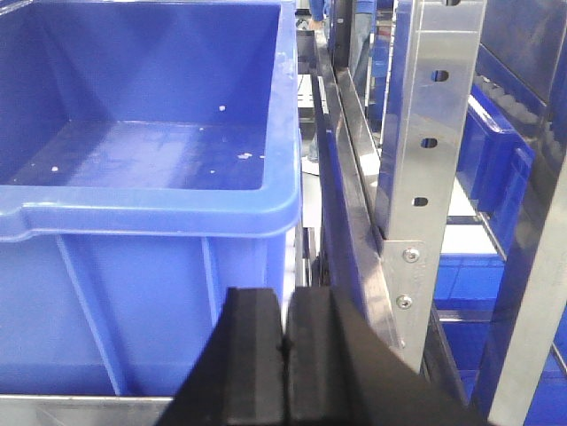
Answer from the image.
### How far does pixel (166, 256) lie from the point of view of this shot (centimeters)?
21.5 centimeters.

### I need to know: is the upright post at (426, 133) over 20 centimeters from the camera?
Yes.

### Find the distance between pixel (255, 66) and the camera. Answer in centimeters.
59.8 centimeters.

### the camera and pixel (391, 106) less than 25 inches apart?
Yes.

